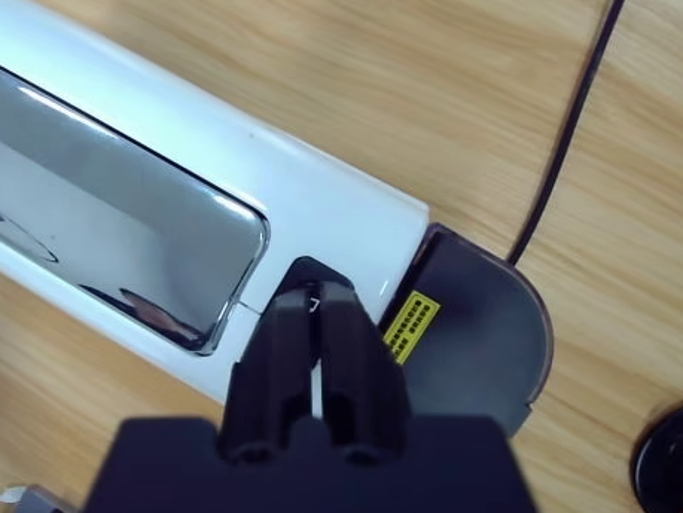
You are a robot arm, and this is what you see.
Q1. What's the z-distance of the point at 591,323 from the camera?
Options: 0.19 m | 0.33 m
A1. 0.33 m

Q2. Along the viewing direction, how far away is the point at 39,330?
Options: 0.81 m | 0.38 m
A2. 0.38 m

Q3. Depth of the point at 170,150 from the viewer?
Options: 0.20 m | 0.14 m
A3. 0.14 m

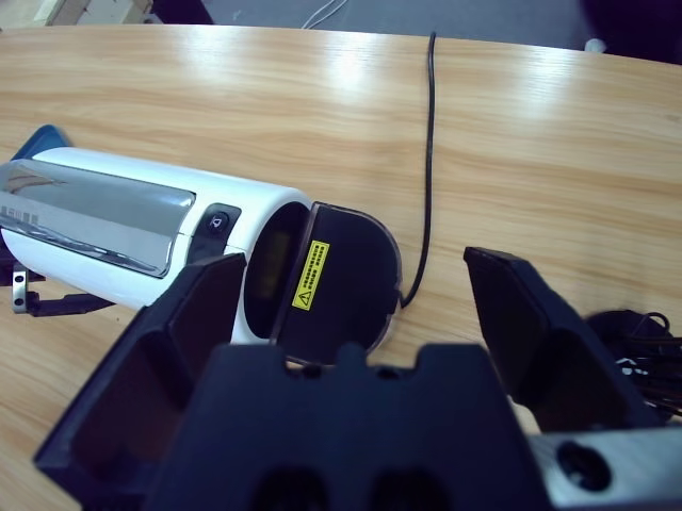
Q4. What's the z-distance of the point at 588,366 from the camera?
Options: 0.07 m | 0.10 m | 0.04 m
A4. 0.07 m

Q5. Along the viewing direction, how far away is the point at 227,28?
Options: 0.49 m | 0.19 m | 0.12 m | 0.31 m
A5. 0.49 m

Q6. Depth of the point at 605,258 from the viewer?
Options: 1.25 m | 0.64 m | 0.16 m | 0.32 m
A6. 0.32 m

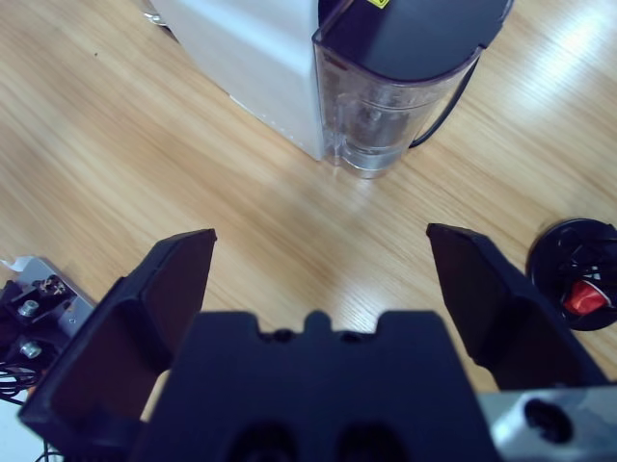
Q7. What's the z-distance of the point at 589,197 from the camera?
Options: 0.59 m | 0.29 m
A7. 0.29 m

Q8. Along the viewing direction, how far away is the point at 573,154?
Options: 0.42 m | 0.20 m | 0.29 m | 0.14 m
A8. 0.29 m

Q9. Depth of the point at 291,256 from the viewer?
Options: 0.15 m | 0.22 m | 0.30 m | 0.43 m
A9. 0.30 m

